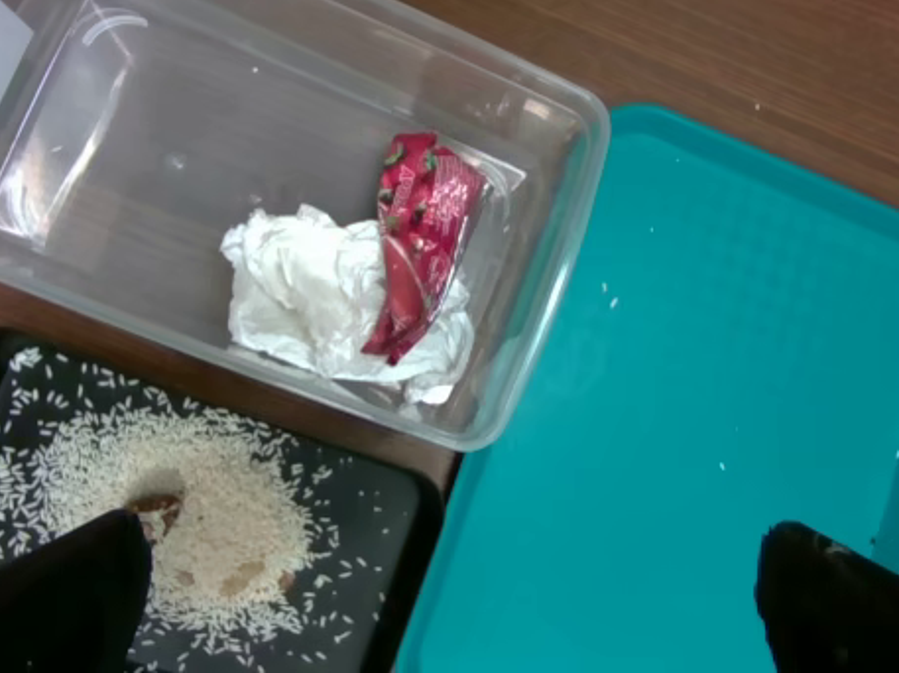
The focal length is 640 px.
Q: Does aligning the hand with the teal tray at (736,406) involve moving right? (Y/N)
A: Y
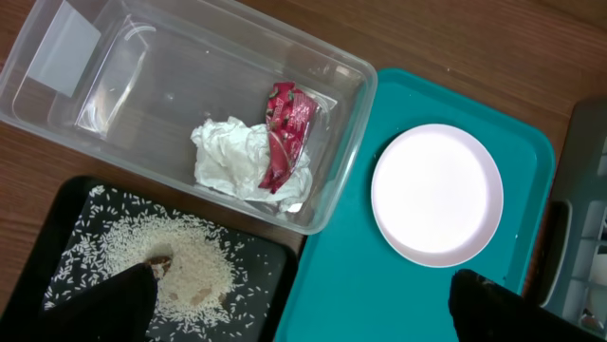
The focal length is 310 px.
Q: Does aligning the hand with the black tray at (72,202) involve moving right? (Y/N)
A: N
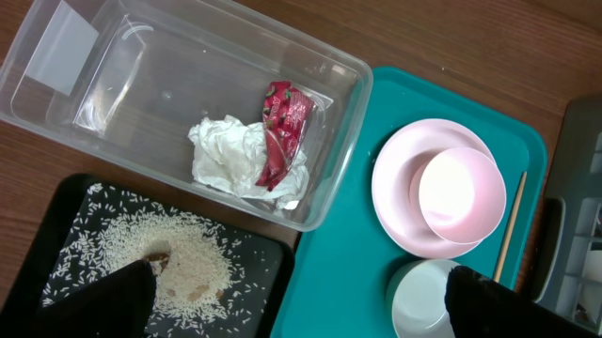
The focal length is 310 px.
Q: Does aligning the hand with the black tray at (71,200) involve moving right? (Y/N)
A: N
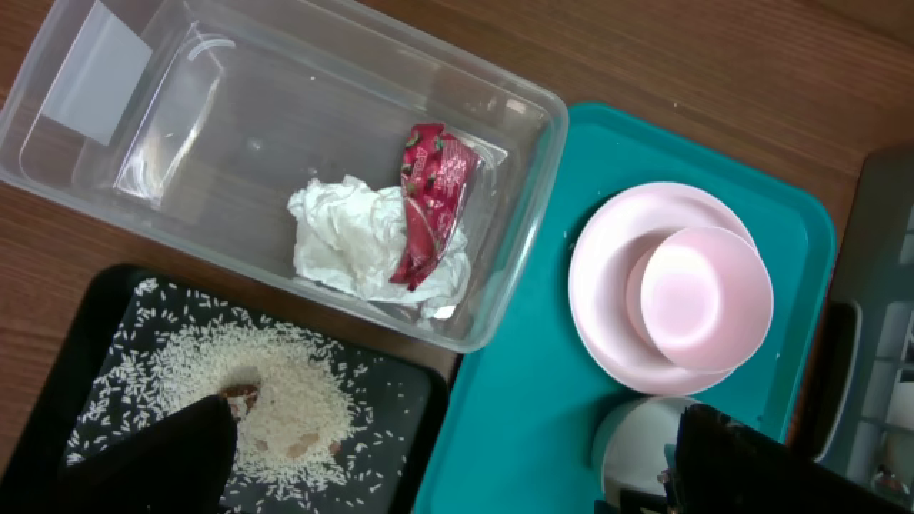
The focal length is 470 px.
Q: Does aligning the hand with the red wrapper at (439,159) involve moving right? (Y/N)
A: N
